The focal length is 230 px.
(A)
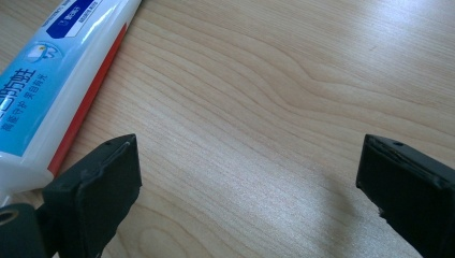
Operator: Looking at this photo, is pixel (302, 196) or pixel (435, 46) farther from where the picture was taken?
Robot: pixel (435, 46)
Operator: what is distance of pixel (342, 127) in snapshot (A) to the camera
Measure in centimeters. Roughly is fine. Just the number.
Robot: 12
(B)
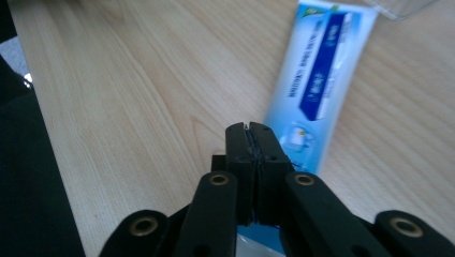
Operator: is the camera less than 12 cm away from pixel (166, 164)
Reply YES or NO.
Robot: NO.
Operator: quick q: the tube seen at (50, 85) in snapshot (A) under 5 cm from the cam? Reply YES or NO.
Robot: NO.
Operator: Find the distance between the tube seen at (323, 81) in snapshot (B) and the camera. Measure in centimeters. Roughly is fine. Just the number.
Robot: 13
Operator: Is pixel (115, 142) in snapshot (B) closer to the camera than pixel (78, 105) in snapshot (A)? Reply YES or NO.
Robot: NO.
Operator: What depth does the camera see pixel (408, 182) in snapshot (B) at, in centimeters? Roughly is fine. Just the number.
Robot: 13
